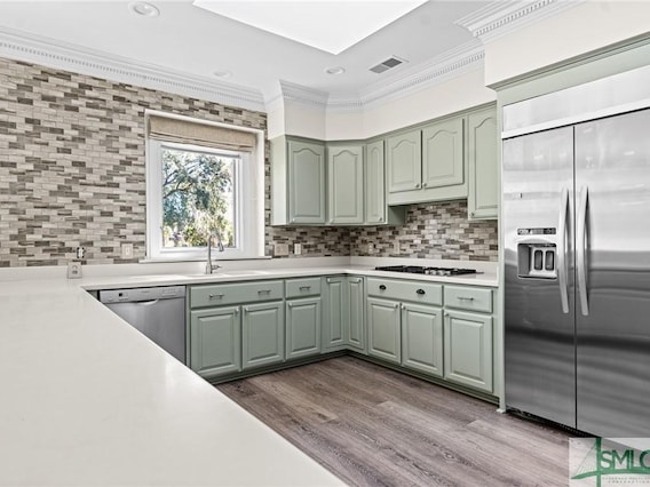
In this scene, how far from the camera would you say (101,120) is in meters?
3.24

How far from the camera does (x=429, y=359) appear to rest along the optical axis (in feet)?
10.6

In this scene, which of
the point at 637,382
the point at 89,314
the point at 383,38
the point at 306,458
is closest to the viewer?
the point at 306,458

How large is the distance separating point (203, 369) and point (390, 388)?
1.43m

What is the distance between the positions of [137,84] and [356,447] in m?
3.16

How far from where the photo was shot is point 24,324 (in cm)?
134

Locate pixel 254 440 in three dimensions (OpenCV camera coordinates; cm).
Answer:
(-9, 26, 55)

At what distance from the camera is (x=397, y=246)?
426 cm

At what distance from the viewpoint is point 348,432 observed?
2.44 m

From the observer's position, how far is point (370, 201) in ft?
13.6

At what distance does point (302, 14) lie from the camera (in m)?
2.81

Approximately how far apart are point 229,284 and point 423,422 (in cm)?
173

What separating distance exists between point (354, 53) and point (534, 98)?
4.67ft

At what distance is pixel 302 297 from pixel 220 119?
5.98 feet

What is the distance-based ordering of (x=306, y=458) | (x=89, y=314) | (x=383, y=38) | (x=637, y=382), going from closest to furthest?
(x=306, y=458), (x=89, y=314), (x=637, y=382), (x=383, y=38)

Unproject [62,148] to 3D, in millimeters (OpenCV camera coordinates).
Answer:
(-1950, -709, 3080)

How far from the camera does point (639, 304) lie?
2086 mm

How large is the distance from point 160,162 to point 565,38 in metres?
3.08

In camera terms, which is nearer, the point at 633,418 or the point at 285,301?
the point at 633,418

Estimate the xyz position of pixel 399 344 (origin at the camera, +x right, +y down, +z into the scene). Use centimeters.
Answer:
(62, 84, 347)

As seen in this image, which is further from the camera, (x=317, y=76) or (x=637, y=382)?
(x=317, y=76)

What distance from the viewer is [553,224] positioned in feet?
7.90

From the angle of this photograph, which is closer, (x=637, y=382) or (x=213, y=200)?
(x=637, y=382)
